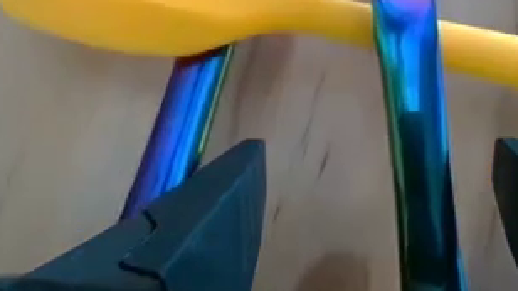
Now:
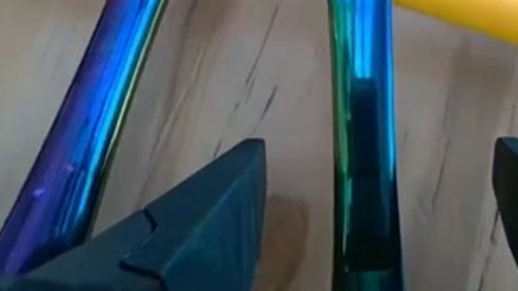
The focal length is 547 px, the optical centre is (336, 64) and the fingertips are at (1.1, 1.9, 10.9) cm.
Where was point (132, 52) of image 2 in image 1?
[195, 125]
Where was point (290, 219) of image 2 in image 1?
[352, 273]
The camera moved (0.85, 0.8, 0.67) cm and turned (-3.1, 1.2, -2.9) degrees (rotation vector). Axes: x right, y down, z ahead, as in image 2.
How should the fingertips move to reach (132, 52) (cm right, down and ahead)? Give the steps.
Match in image 1: (195, 125)
Lens distortion: small
Corrected for the turn = (195, 125) rotated by (3.1, -1.2, 2.9) degrees = (181, 88)
Shift in x = 181 - 132 = 49 px
Pixels from centre = 181 - 336 = -155 px
Depth = (focal length · move right - pixels from centre · move ahead) / shift = (547 · 0.85 - (-155) · 0.67) / 49 = (464.95 - (-103.85)) / 49 = 568.8 / 49 = 11.6 cm
Right of the camera = (x - centre x) · depth / focal length = (132 - 336) · 11.6 / 547 = -4.3 cm
Down from the camera = (y - centre y) · depth / focal length = (52 - 64) · 11.6 / 547 = -0.3 cm
From the fingertips = (right, down, depth) - fingertips = (-4.3, -0.3, 11.6) - (1.1, 1.9, 10.9) = (-5.4, -2.2, 0.7) cm
If I closed now, would that point be between the fingertips? no
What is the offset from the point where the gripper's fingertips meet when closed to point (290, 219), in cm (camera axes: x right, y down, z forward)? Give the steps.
Match in image 1: (352, 273)
Lens distortion: small
Corrected for the turn = (352, 273) rotated by (3.1, -1.2, 2.9) degrees = (331, 240)
Shift in x = 331 - 290 = 41 px
Pixels from centre = 331 - 336 = -5 px
Depth = (focal length · move right - pixels from centre · move ahead) / shift = (547 · 0.85 - (-5) · 0.67) / 41 = (464.95 - (-3.35)) / 41 = 468.3 / 41 = 11.4 cm
Right of the camera = (x - centre x) · depth / focal length = (290 - 336) · 11.4 / 547 = -1.0 cm
Down from the camera = (y - centre y) · depth / focal length = (219 - 64) · 11.4 / 547 = 3.2 cm
From the fingertips = (right, down, depth) - fingertips = (-1.0, 3.2, 11.4) - (1.1, 1.9, 10.9) = (-2.1, 1.3, 0.5) cm
If I closed now, would that point be between the fingertips? maybe
